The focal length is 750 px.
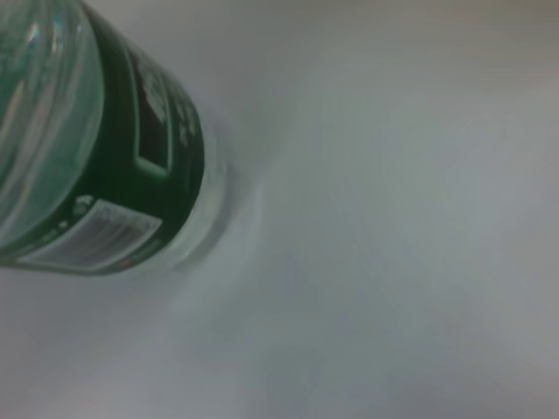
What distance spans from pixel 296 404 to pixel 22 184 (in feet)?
0.345

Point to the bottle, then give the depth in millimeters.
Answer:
[63, 147], 131 millimeters

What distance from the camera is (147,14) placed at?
0.232 metres

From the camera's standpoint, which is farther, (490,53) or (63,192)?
(490,53)

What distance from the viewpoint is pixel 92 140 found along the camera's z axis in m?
0.138

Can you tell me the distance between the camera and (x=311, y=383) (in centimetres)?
20.3

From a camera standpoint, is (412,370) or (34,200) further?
(412,370)

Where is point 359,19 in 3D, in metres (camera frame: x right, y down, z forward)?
(0.023, -0.054, 0.216)

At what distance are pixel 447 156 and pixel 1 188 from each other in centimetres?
12.0

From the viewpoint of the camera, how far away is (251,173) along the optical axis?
8.52 inches

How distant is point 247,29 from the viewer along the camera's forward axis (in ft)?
0.734

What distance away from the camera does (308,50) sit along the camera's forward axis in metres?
0.218

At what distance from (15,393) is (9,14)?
13.9 centimetres

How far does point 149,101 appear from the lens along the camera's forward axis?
6.25 inches

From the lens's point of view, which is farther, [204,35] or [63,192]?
[204,35]

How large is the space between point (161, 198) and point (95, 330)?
0.068 m

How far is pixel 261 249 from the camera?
212 millimetres

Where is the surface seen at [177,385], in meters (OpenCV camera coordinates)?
(-0.029, 0.049, 0.212)
